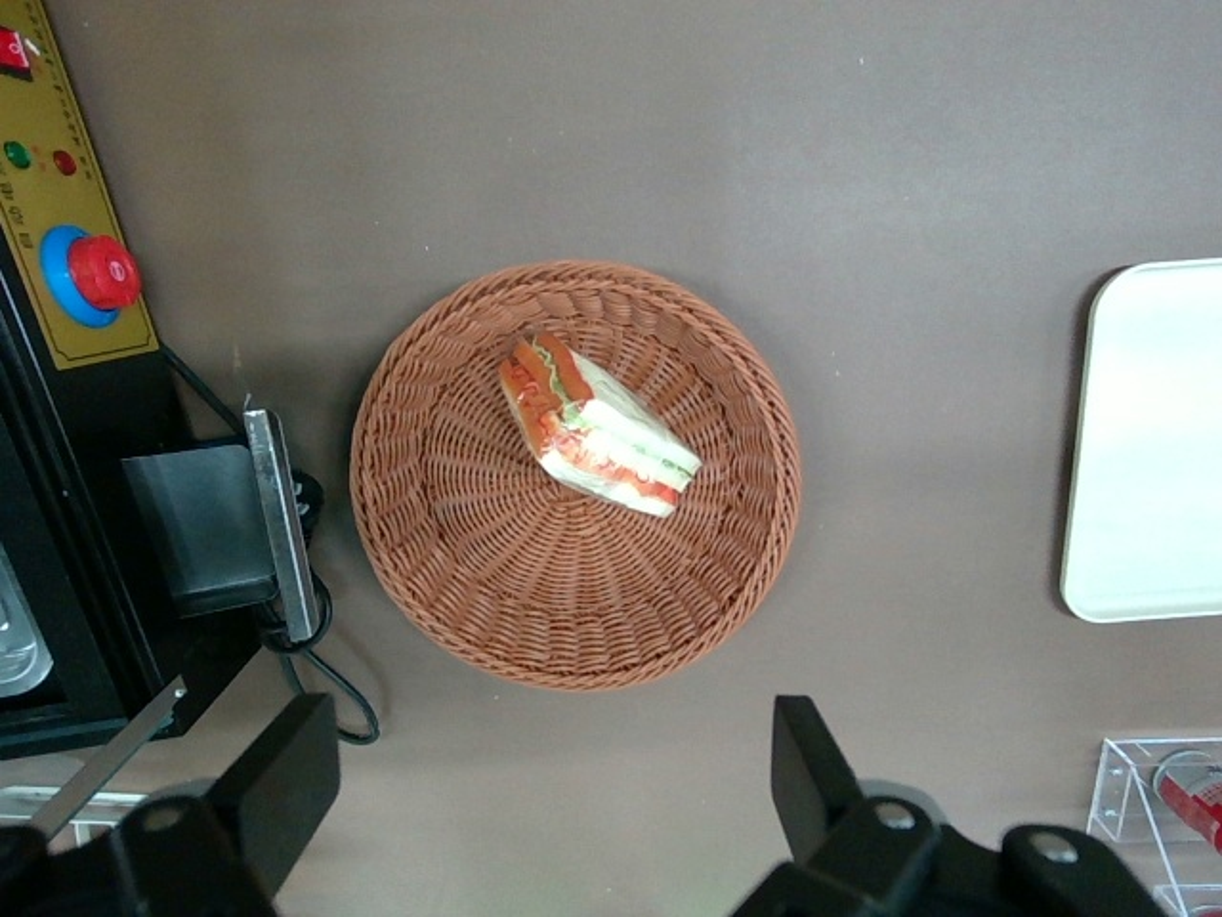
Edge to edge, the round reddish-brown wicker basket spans 28.8 centimetres.
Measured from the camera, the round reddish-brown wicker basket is 54.5 centimetres away.
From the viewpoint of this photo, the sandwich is 39.3 centimetres away.
